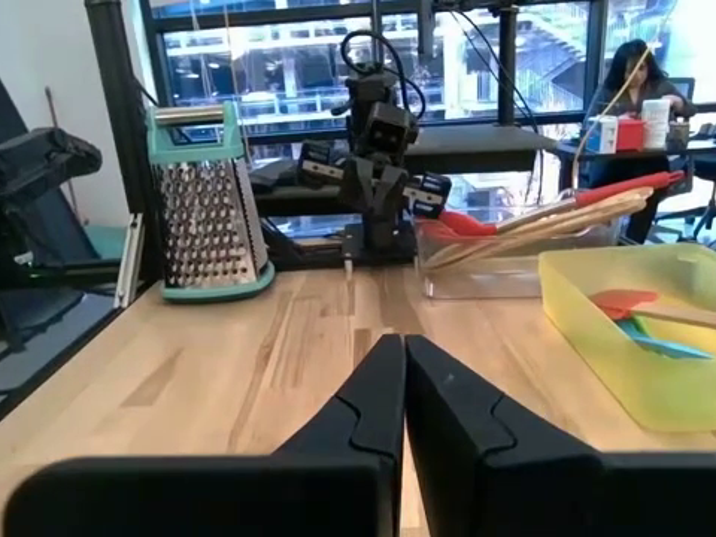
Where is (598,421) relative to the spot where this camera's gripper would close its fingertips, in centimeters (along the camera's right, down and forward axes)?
(17.9, 10.3, 26.9)

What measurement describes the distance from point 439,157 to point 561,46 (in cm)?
313.0

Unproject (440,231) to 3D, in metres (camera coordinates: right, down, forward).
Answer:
(0.113, -0.050, 0.655)

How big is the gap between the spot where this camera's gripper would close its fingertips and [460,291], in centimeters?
54.4

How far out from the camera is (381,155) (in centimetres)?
58.1

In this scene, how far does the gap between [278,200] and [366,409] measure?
105.1 cm

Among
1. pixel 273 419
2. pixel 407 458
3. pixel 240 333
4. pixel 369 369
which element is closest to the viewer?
pixel 369 369

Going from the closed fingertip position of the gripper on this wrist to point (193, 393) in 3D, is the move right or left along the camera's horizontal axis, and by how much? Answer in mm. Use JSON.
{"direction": "left", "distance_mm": 167}

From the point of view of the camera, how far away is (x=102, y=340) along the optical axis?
0.57 metres

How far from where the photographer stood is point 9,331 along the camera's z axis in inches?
24.28

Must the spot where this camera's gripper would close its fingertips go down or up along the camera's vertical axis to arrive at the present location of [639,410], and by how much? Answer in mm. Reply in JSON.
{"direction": "down", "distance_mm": 92}

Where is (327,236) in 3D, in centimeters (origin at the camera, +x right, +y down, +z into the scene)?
(-5.7, -6.1, 92.3)

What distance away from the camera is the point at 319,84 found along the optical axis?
3.68 meters

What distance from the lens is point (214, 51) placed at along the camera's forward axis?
370.1 centimetres

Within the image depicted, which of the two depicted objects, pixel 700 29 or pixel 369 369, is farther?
pixel 700 29

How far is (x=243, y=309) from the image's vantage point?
63.5cm

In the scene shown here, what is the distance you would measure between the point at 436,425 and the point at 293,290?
0.62 metres

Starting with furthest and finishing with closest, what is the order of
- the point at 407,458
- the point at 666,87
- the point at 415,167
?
1. the point at 666,87
2. the point at 415,167
3. the point at 407,458

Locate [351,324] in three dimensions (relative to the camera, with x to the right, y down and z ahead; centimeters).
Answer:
(-0.7, 6.6, 57.1)

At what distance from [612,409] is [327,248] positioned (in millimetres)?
517

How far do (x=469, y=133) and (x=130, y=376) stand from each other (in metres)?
1.04

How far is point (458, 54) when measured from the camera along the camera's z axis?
3.27 m

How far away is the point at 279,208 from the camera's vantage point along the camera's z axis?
109.7 cm

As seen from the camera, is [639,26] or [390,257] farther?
[639,26]

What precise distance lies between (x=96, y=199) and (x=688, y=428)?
405.4 cm

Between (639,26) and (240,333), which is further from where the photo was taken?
(639,26)

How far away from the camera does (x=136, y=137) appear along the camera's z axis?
0.70m
